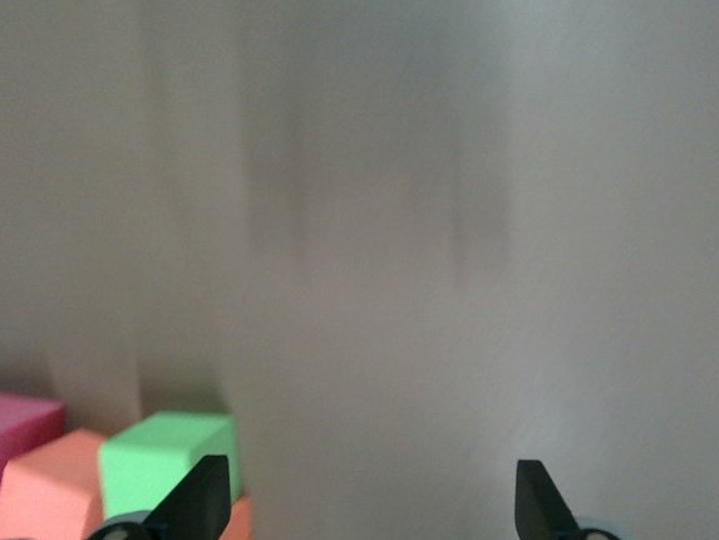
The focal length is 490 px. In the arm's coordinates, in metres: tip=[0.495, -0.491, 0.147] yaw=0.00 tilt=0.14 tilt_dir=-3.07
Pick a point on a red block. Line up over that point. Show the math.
Red block: pixel (50, 496)
Spot straight below the gripper: (421, 373)
Offset right in the picture ≈ -0.231 m
Offset up in the picture ≈ -0.071 m
Picture right, in the arm's axes = (cos(yaw), sin(yaw)) = (cos(0.00), sin(0.00)) = (1.000, 0.000)
Picture up, in the arm's axes = (-sin(yaw), cos(yaw)) = (0.000, 1.000)
Move = offset right * picture right + offset up * picture up = -0.231 * (1.000, 0.000) + (-0.071) * (0.000, 1.000) = (-0.231, -0.071) m
Goal = tip + move = (0.495, -0.491) + (-0.231, -0.071) = (0.264, -0.562) m
Length of the move = sqrt((-0.231)^2 + (-0.071)^2) = 0.242 m
Lined up to begin with (within 0.02 m)? 0.242 >= 0.02, so no
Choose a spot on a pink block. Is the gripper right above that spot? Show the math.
Pink block: pixel (30, 421)
Spot straight below the gripper: (421, 373)
Offset right in the picture ≈ -0.275 m
Offset up in the picture ≈ -0.035 m
Picture right, in the arm's axes = (cos(yaw), sin(yaw)) = (cos(0.00), sin(0.00)) = (1.000, 0.000)
Picture up, in the arm's axes = (-sin(yaw), cos(yaw)) = (0.000, 1.000)
Move = offset right * picture right + offset up * picture up = -0.275 * (1.000, 0.000) + (-0.035) * (0.000, 1.000) = (-0.275, -0.035) m
Goal = tip + move = (0.495, -0.491) + (-0.275, -0.035) = (0.220, -0.526) m
Length of the move = sqrt((-0.275)^2 + (-0.035)^2) = 0.277 m
Lined up (within 0.02 m)? 0.277 >= 0.02, so no
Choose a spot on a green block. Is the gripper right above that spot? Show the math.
Green block: pixel (144, 461)
Spot straight below the gripper: (421, 373)
Offset right in the picture ≈ -0.162 m
Offset up in the picture ≈ -0.044 m
Picture right, in the arm's axes = (cos(yaw), sin(yaw)) = (cos(0.00), sin(0.00)) = (1.000, 0.000)
Picture up, in the arm's axes = (-sin(yaw), cos(yaw)) = (0.000, 1.000)
Move = offset right * picture right + offset up * picture up = -0.162 * (1.000, 0.000) + (-0.044) * (0.000, 1.000) = (-0.162, -0.044) m
Goal = tip + move = (0.495, -0.491) + (-0.162, -0.044) = (0.333, -0.535) m
Length of the move = sqrt((-0.162)^2 + (-0.044)^2) = 0.168 m
Lined up (within 0.02 m)? 0.168 >= 0.02, so no
